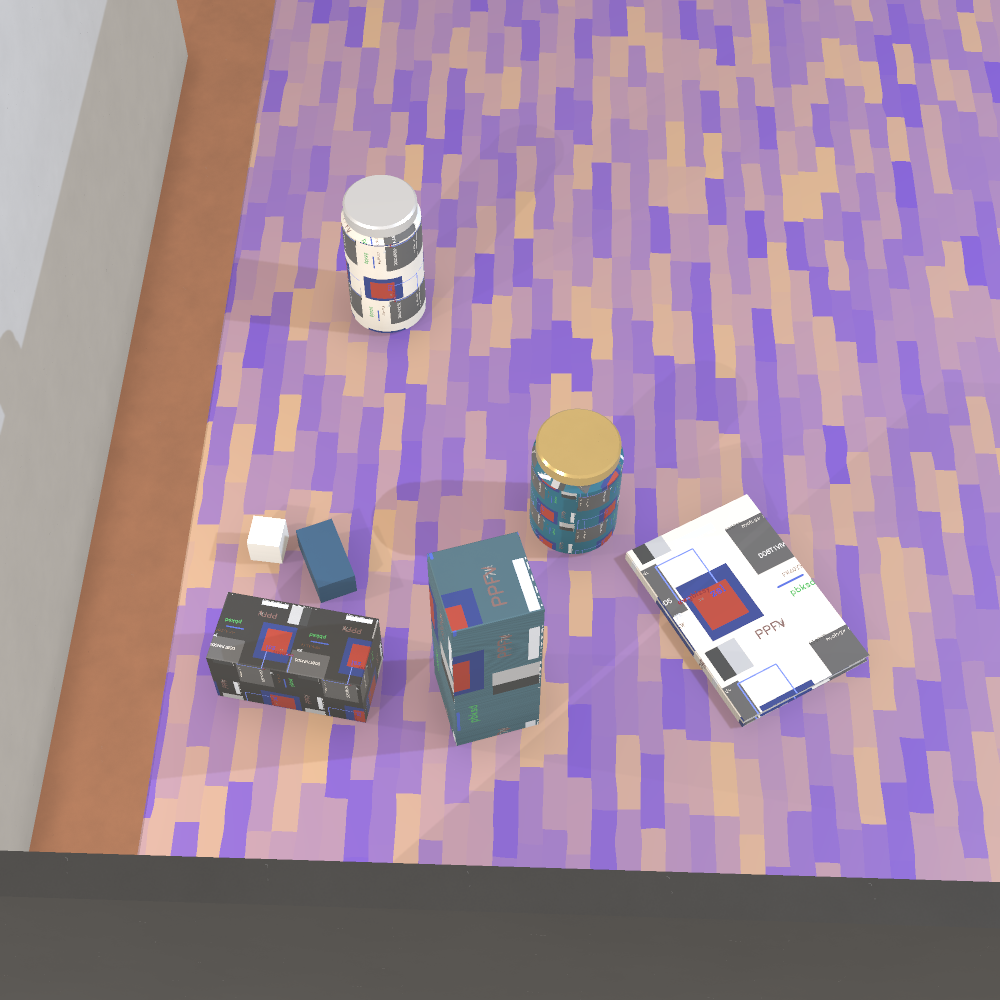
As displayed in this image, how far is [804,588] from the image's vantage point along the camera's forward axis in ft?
4.66

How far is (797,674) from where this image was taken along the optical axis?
54.11 inches

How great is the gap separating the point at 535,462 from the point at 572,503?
4.7 cm

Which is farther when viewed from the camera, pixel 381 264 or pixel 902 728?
pixel 381 264

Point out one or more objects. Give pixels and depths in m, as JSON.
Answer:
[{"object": "jar", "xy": [384, 253], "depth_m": 1.486}]

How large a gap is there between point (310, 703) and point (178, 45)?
1599 millimetres

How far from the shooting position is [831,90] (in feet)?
5.84

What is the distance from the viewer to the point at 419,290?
1559mm

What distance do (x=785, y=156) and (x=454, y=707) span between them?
768 mm

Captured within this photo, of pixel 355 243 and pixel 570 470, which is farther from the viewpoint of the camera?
pixel 355 243

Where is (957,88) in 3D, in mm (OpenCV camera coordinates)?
(505, -454, 1782)

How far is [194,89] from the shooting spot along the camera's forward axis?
8.677ft

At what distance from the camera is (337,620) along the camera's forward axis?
1334 mm

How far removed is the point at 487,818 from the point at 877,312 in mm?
658

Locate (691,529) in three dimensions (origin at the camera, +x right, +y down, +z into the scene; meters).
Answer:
(0.172, 0.027, 1.454)

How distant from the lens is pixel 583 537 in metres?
1.42

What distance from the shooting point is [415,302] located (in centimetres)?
156.5

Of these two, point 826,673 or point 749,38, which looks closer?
point 826,673
